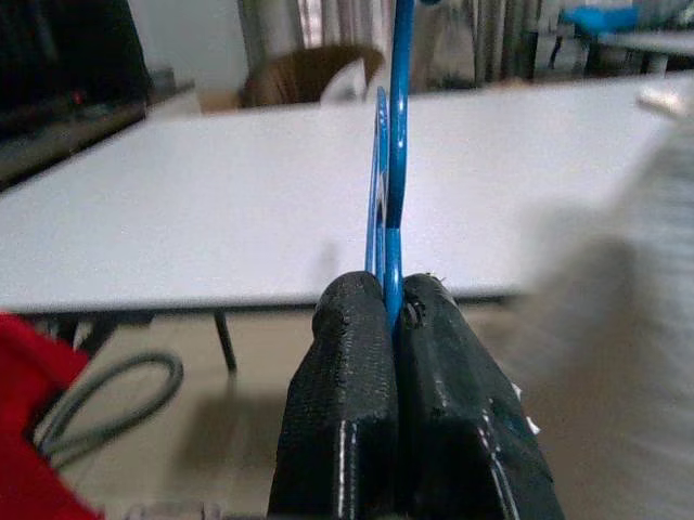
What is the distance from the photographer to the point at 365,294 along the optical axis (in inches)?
3.10

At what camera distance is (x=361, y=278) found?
84mm

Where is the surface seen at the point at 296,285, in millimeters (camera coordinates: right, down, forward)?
(-41, 21, 346)

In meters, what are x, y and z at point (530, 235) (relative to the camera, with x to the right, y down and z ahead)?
(0.149, -0.019, 0.359)

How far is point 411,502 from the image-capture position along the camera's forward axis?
0.062 meters

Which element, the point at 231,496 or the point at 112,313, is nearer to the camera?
the point at 112,313

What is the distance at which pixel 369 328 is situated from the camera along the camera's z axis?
0.069 metres

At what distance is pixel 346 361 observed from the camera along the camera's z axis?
0.062m

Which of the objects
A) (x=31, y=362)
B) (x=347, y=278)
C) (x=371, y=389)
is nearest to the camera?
(x=371, y=389)

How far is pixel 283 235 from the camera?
409 millimetres

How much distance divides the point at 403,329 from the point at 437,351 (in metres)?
0.010

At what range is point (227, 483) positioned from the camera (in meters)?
0.876

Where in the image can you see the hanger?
[389, 184]

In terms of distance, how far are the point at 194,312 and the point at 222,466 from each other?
71.0 cm

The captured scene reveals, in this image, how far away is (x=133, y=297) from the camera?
36.0 centimetres

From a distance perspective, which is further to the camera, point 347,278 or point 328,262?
point 328,262

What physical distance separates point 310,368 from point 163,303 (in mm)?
316

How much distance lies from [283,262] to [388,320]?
303 mm
